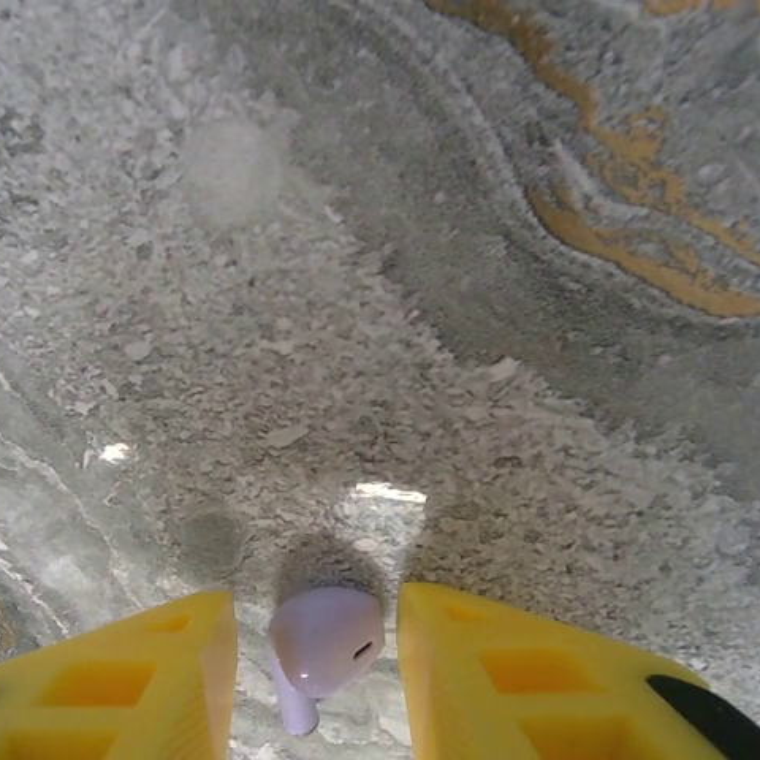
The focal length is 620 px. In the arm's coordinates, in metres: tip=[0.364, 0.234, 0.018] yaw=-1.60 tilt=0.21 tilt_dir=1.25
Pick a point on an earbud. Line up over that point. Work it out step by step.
Earbud: at (328, 634)
Where the gripper would land: (318, 614)
Offset right in the picture ≈ 0.003 m
Offset up in the picture ≈ 0.000 m
Picture right, in the arm's axes = (cos(yaw), sin(yaw)) = (cos(-1.60), sin(-1.60)) = (-0.029, -1.000)
Picture up, in the arm's axes = (-sin(yaw), cos(yaw)) = (1.000, -0.029)
Move = offset right * picture right + offset up * picture up = 0.003 * (-0.029, -1.000) + 0.000 * (1.000, -0.029) = (0.000, -0.003) m
Goal = tip + move = (0.364, 0.234) + (0.000, -0.003) = (0.364, 0.231) m
Length of the move = sqrt(0.000^2 + (-0.003)^2) = 0.003 m
Lined up before the move (within 0.02 m)? 0.003 < 0.02, so yes
